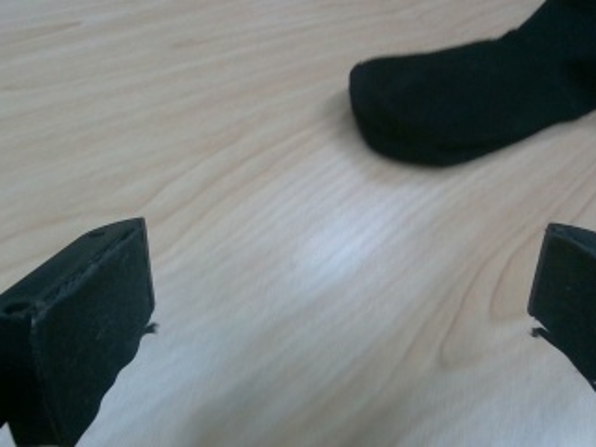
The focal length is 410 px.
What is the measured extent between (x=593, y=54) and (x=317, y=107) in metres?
0.18

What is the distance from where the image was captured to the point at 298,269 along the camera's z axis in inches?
5.97

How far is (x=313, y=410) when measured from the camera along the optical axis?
12.0 cm

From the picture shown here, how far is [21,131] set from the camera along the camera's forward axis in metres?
0.19

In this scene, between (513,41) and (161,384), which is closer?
(161,384)

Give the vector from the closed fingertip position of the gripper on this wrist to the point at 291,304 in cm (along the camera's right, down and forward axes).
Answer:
(-1.3, 2.1, 2.9)

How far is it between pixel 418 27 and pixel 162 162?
212mm

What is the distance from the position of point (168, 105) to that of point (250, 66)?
5.7 centimetres

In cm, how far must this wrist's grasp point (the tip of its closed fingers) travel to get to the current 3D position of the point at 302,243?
4.7

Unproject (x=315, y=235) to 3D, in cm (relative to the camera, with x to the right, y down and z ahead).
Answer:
(0.7, 0.5, 16.2)

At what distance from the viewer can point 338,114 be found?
0.702 ft

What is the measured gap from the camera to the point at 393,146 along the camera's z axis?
0.638 ft

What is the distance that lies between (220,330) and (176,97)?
13.4 centimetres

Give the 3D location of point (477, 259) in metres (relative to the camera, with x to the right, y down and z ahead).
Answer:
(0.072, 0.015, 0.160)

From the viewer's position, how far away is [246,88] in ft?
0.73

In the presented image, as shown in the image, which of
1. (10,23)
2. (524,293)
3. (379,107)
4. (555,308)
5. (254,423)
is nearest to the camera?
(555,308)

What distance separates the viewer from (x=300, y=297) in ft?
0.47

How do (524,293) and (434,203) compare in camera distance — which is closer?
(524,293)

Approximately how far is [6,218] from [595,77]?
0.31 metres

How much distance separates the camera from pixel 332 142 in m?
0.20

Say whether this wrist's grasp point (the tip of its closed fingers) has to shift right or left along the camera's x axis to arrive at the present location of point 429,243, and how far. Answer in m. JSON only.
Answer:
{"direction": "right", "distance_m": 0.042}

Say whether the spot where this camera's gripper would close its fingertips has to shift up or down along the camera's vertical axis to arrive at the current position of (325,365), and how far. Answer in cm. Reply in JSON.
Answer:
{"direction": "down", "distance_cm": 3.8}

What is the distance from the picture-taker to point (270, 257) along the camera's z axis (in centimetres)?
15.4

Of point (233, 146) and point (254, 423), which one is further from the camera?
point (233, 146)

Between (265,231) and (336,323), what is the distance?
0.05 meters

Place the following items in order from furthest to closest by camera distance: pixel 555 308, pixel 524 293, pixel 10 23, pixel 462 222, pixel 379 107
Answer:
pixel 10 23, pixel 379 107, pixel 462 222, pixel 524 293, pixel 555 308

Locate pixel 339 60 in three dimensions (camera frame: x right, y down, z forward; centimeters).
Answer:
(2.6, -10.0, 24.8)
